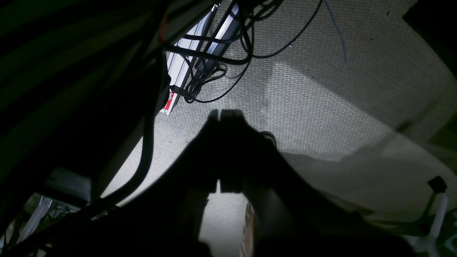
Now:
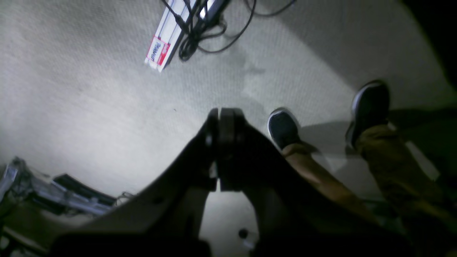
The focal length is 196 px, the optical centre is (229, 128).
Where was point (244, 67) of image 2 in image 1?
[249, 102]
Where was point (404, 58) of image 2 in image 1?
[424, 81]
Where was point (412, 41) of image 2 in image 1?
[432, 64]
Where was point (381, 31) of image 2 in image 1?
[394, 58]
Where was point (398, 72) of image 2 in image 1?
[419, 95]
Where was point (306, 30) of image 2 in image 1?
[309, 64]
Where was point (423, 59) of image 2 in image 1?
[447, 80]
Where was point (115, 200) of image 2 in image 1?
hidden
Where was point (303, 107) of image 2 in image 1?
[314, 134]
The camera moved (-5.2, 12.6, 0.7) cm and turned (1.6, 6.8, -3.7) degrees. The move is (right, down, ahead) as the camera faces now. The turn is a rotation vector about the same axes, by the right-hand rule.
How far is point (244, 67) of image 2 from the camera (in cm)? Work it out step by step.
Match in image 1: (249, 102)
Lens distortion: small
Corrected for the turn = (249, 102) rotated by (-1.6, -6.8, 3.7) degrees = (227, 108)
Parallax in y = 108 - 67 = 41 px
Pixels from centre = 108 - 128 = -20 px
Depth = (focal length × move down - pixels from centre × move ahead) / parallax = (196 × 12.6 - (-20) × 0.7) / 41 = (2469.6 - (-14)) / 41 = 2483.6 / 41 = 60.6 cm
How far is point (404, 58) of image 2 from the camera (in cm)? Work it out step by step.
Match in image 1: (424, 81)
Lens distortion: small
Corrected for the turn = (424, 81) rotated by (-1.6, -6.8, 3.7) degrees = (384, 102)
Parallax in y = 102 - 58 = 44 px
Pixels from centre = 102 - 128 = -26 px
Depth = (focal length × move down - pixels from centre × move ahead) / parallax = (196 × 12.6 - (-26) × 0.7) / 44 = (2469.6 - (-18.2)) / 44 = 2487.8 / 44 = 56.5 cm
